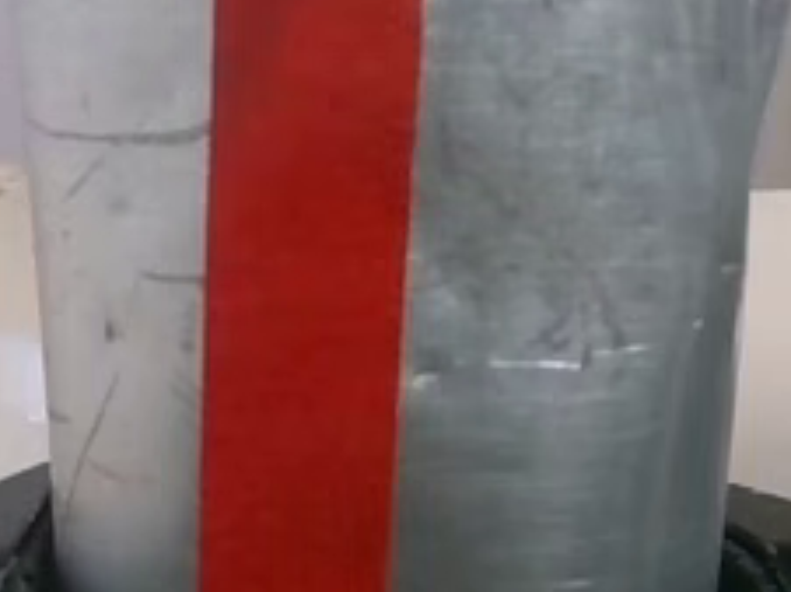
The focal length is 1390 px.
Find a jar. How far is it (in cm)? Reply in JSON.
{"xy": [372, 390], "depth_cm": 6.4}
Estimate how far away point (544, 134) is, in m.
0.062
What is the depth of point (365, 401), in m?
0.064
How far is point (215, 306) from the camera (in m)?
0.065
